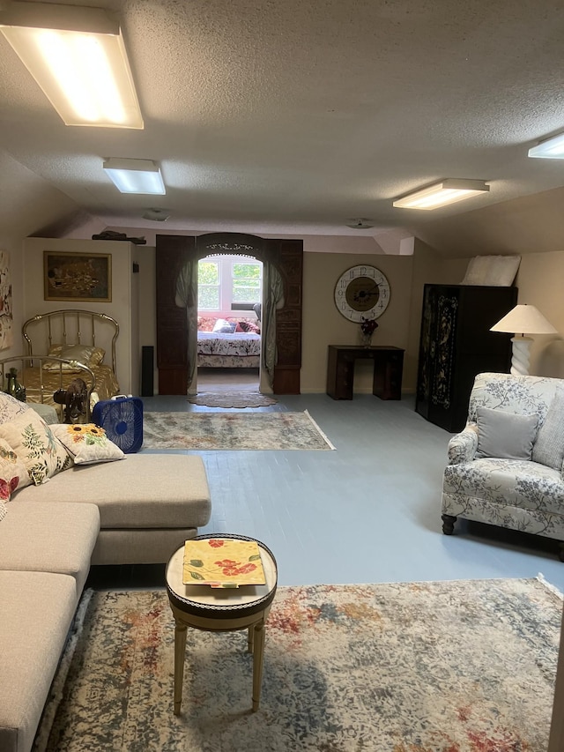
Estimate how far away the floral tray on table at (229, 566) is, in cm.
216.0
